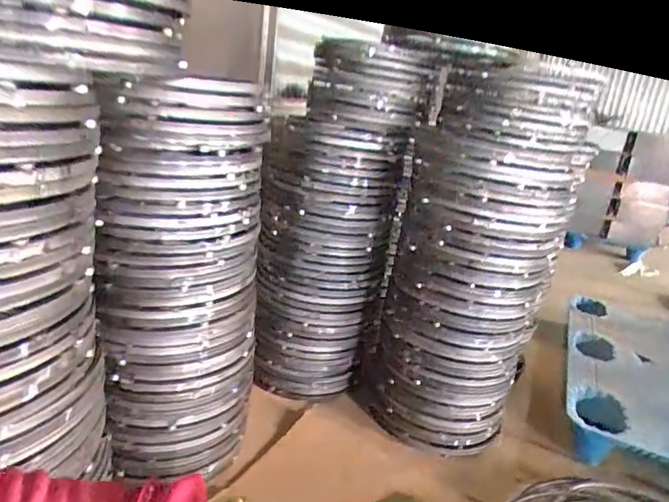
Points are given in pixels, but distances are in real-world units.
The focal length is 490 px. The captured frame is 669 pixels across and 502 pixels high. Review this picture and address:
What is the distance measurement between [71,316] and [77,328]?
0.023 metres

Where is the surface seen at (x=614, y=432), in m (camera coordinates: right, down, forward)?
(0.777, 0.504, 1.352)

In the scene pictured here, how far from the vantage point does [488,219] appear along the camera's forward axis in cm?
115.4

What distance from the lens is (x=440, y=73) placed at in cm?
137.9

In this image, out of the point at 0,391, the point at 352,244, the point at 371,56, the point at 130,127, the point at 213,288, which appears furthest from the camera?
the point at 352,244

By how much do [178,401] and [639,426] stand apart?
127.1 cm

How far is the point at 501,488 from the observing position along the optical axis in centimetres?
141.2

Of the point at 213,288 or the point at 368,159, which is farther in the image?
the point at 368,159

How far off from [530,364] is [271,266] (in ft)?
4.192

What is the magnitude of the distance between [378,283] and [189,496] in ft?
4.020

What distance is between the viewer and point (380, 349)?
59.23 inches

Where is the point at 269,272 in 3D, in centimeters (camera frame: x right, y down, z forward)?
(-19.8, 6.4, 147.5)

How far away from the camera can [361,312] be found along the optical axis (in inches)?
58.46

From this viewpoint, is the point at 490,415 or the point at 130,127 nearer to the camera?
the point at 130,127

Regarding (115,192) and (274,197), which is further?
(274,197)

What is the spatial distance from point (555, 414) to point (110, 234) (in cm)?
164.9

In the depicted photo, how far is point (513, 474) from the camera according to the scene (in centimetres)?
143.4

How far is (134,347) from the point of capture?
98.2 centimetres

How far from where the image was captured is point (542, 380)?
6.457 ft

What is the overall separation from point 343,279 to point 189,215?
618mm

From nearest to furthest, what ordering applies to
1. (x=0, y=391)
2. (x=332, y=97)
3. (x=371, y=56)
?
(x=0, y=391) < (x=371, y=56) < (x=332, y=97)

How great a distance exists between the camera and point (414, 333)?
1.308m

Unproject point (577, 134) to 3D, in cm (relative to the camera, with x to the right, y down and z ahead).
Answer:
(62.5, -30.1, 125.5)
